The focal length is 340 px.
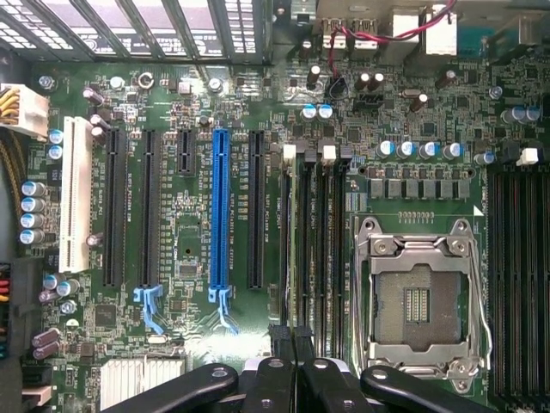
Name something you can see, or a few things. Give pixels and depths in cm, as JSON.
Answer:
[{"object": "board", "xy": [190, 216], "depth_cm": 20.3}, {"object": "socket", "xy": [417, 301], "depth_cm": 20.1}, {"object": "clips", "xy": [290, 154], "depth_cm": 18.6}]

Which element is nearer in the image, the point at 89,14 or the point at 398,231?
the point at 89,14

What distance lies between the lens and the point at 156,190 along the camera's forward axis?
201mm

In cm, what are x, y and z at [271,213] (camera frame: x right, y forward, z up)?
(-0.1, 20.4, -0.2)

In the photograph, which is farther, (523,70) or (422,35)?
(523,70)

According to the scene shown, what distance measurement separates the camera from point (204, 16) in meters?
0.160

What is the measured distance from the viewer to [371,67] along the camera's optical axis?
20.8cm

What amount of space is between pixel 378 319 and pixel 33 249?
208mm

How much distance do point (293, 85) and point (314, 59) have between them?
21 millimetres

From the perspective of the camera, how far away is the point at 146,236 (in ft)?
0.652

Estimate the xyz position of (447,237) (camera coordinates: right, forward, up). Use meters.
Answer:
(0.104, 0.202, -0.016)

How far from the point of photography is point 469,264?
0.200 meters

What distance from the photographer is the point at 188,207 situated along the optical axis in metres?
0.203

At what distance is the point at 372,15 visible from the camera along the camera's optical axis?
18.5cm

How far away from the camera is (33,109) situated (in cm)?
18.7

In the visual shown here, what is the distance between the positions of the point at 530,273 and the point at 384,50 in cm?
16.0

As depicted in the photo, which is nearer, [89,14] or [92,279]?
[89,14]

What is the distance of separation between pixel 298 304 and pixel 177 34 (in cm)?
16.3
